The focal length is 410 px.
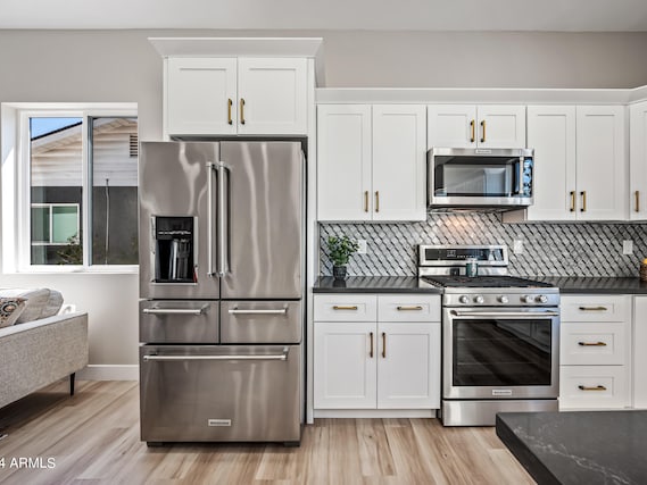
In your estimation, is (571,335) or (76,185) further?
(76,185)

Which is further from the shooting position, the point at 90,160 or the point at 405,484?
the point at 90,160

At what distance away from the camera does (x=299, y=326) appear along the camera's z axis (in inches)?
94.4

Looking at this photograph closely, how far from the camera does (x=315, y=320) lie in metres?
2.65

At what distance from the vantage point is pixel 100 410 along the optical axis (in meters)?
2.92

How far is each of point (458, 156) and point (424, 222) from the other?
642 millimetres

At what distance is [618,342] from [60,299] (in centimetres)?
398

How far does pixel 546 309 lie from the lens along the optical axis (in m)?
2.56

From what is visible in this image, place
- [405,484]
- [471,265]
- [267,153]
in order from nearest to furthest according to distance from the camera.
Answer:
[405,484] → [267,153] → [471,265]

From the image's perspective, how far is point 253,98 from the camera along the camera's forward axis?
2666 mm

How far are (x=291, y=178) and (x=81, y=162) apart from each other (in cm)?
232

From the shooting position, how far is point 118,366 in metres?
3.48

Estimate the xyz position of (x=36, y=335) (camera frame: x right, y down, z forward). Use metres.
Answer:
(-1.89, 0.62, 2.79)

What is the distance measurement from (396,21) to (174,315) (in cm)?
269

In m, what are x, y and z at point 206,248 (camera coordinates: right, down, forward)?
(-0.66, 0.03, 2.36)

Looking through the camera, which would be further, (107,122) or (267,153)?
(107,122)

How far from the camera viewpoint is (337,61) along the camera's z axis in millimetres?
3342

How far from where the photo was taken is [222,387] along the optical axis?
93.3 inches

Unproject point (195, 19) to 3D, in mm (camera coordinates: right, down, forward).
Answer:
(-999, -1739, 3242)

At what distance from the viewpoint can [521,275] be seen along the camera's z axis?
324cm

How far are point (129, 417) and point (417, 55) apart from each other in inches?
136

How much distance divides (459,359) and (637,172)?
1.88 m

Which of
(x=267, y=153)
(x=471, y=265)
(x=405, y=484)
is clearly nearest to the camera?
(x=405, y=484)
